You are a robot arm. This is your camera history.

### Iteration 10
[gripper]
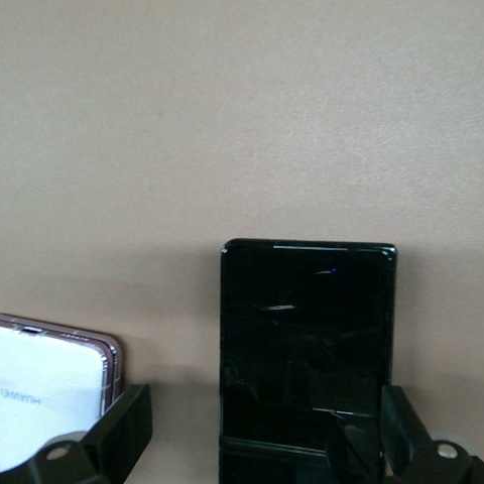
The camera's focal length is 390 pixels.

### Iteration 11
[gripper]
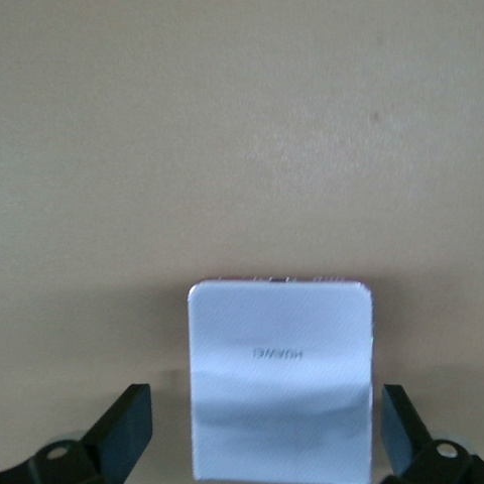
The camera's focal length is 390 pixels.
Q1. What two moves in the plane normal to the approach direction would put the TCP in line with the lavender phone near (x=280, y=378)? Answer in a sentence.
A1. Lining up the fingers on the lavender phone near (x=280, y=378) means moving them 6 mm right and 10 mm up.

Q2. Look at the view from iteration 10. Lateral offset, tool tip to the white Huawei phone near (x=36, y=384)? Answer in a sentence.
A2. The lateral shift required before the jaws line up with the white Huawei phone near (x=36, y=384) is 101 mm left.

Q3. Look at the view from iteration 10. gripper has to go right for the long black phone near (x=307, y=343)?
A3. Yep.

